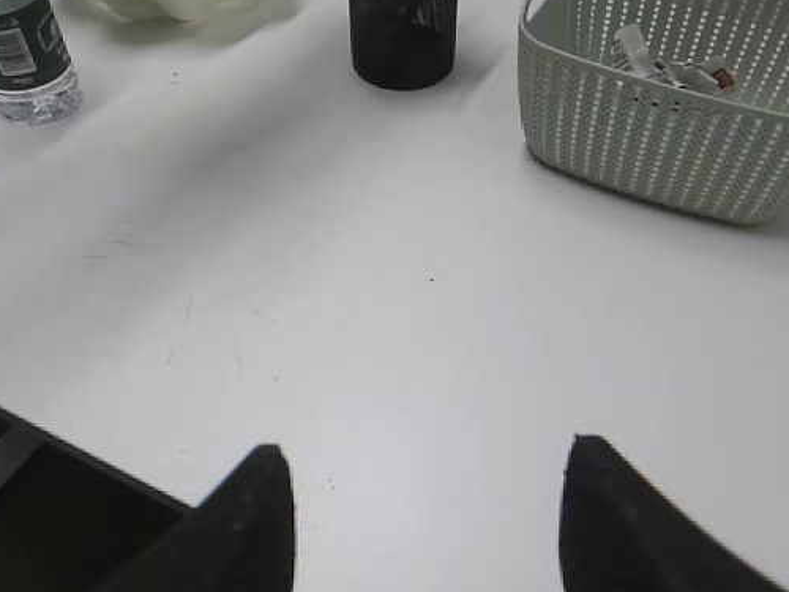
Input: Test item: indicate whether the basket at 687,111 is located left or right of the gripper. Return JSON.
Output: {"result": "right"}
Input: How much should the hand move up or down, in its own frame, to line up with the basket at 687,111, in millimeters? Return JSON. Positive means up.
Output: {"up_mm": 11}
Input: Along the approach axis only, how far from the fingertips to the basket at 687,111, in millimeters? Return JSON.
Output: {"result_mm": 336}
